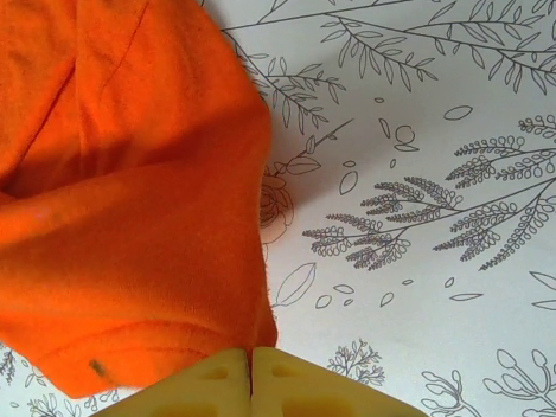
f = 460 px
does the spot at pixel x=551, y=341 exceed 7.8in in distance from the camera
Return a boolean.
false
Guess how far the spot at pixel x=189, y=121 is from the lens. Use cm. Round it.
around 17cm
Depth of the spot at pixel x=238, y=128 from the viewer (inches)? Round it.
around 6in
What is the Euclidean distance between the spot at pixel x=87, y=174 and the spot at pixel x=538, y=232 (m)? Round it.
around 0.16m
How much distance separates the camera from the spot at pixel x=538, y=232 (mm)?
around 139mm
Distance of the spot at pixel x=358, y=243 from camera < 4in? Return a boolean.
false
